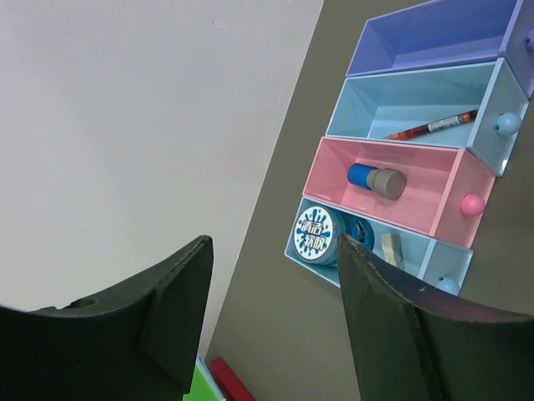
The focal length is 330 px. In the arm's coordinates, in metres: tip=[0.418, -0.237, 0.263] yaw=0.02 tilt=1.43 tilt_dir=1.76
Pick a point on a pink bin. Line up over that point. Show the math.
Pink bin: pixel (456, 169)
Where the gripper would land: (487, 301)
Offset right in the image ≈ 0.033 m (measured parallel to the ground, though from here the point appears left of the landing spot)
Offset up in the image ≈ 0.087 m
Image right, in the arm's axes = (cos(yaw), sin(yaw)) = (cos(0.02), sin(0.02)) = (1.000, 0.020)
Image up, in the arm's axes = (-sin(yaw), cos(yaw)) = (-0.020, 1.000)
Move = offset right × image right + offset up × image up = 0.033 × (1.000, 0.020) + 0.087 × (-0.020, 1.000) = (0.031, 0.088) m
Goal = tip + move = (0.418, -0.237) + (0.031, 0.088) = (0.449, -0.149) m
Length of the move = √(0.031² + 0.088²) = 0.093 m
Lined up to begin with (within 0.02 m)? 0.093 ≥ 0.02, so no
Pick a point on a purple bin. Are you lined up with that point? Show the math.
Purple bin: pixel (438, 32)
Where the gripper would land: (487, 301)
Offset right in the image ≈ 0.043 m (measured parallel to the ground, though from here the point appears left of the landing spot)
Offset up in the image ≈ 0.277 m
Image right, in the arm's axes = (cos(yaw), sin(yaw)) = (cos(0.02), sin(0.02)) = (1.000, 0.020)
Image up, in the arm's axes = (-sin(yaw), cos(yaw)) = (-0.020, 1.000)
Move = offset right × image right + offset up × image up = 0.043 × (1.000, 0.020) + 0.277 × (-0.020, 1.000) = (0.037, 0.278) m
Goal = tip + move = (0.418, -0.237) + (0.037, 0.278) = (0.455, 0.041) m
Length of the move = √(0.037² + 0.278²) = 0.280 m
Lined up (within 0.02 m)? 0.280 ≥ 0.02, so no
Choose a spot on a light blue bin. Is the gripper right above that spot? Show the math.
Light blue bin: pixel (379, 106)
Where the gripper would land: (487, 301)
Offset right in the image ≈ -0.053 m
Offset up in the image ≈ 0.251 m
Image right, in the arm's axes = (cos(yaw), sin(yaw)) = (cos(0.02), sin(0.02)) = (1.000, 0.020)
Image up, in the arm's axes = (-sin(yaw), cos(yaw)) = (-0.020, 1.000)
Move = offset right × image right + offset up × image up = -0.053 × (1.000, 0.020) + 0.251 × (-0.020, 1.000) = (-0.058, 0.250) m
Goal = tip + move = (0.418, -0.237) + (-0.058, 0.250) = (0.360, 0.013) m
Length of the move = √((-0.058)² + 0.250²) = 0.257 m
Lined up (within 0.02 m)? 0.257 ≥ 0.02, so no
